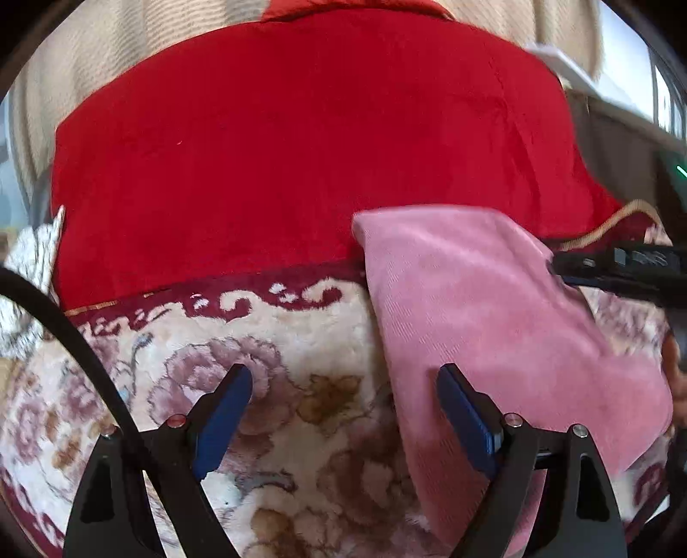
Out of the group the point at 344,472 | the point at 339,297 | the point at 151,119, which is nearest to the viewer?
the point at 344,472

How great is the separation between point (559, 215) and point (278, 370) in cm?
53.3

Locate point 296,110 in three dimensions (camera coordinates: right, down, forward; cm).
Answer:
(-7.1, -28.6, 33.0)

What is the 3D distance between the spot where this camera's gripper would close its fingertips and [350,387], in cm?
7.8

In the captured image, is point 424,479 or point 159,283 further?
point 159,283

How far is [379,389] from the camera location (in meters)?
0.193

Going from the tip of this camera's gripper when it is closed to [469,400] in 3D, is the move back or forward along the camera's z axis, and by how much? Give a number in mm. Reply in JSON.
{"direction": "back", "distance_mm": 47}

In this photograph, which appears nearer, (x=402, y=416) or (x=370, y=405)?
(x=402, y=416)

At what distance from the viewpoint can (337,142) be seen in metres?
0.342

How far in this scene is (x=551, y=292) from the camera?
14.6cm

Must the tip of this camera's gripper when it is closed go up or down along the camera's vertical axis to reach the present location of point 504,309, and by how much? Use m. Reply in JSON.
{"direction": "up", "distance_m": 0.026}

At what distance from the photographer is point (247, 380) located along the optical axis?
10.7 centimetres

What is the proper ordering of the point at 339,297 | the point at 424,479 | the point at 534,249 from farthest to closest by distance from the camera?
the point at 339,297 → the point at 534,249 → the point at 424,479

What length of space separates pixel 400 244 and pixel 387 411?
0.421ft

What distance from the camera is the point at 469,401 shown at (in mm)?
83

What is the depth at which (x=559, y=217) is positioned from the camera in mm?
358

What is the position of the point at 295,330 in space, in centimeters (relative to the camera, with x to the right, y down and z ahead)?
(-4.5, 3.3, 24.8)

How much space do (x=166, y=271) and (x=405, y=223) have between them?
13.82 inches

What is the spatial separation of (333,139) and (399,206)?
0.142 m

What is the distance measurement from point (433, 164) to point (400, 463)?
1.261 ft

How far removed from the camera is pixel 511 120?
0.335 meters

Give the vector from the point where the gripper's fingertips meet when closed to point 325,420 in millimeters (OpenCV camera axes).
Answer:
(-12, 59, 51)

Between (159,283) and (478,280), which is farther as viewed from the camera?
(159,283)

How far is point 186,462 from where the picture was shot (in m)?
0.053

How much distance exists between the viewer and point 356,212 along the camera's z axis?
14.02 inches

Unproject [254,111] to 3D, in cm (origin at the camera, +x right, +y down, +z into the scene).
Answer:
(-13.8, -29.0, 32.4)

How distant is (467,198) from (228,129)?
389mm
